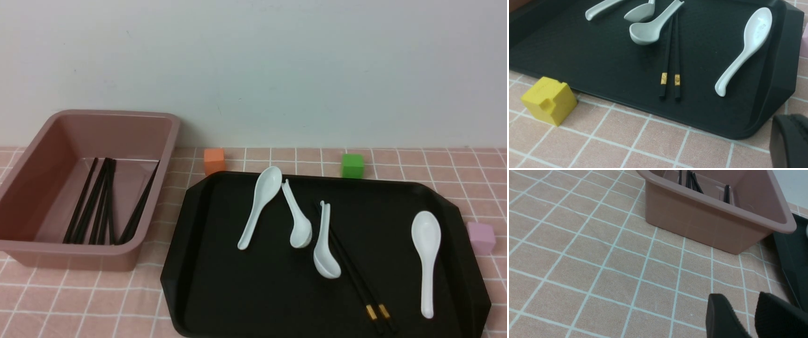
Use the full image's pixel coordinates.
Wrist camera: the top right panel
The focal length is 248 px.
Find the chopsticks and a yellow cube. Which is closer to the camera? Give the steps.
Chopsticks: at (677, 53), depth ≈ 36.1 cm
Yellow cube: at (548, 100), depth ≈ 26.9 cm
Depths: 26.9 < 36.1
Closer to the camera: yellow cube
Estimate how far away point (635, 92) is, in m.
0.313
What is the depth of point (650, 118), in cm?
28.7
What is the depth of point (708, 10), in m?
0.446
